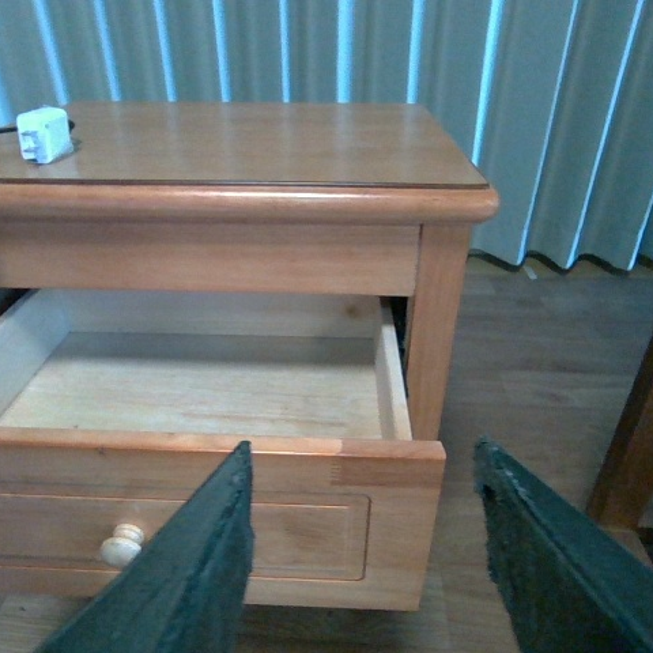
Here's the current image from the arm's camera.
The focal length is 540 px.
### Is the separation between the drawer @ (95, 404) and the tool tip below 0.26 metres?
no

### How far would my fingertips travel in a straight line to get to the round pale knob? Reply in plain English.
The distance from the fingertips to the round pale knob is 0.261 metres.

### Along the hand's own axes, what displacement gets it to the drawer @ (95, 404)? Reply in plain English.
In the end effector's frame, the offset from the fingertips to the drawer @ (95, 404) is 0.206 metres to the left, 0.233 metres down and 0.317 metres forward.

